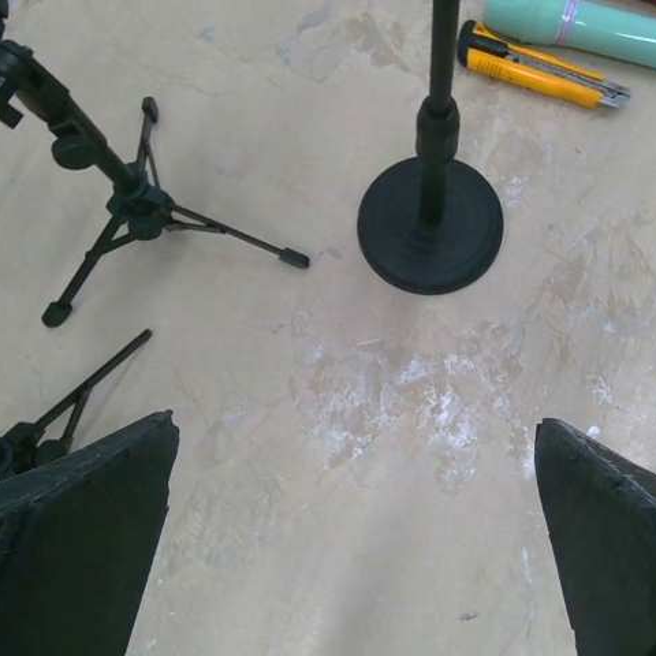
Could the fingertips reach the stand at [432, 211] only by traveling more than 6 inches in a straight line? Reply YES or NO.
YES
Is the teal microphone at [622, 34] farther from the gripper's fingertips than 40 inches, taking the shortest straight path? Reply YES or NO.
NO
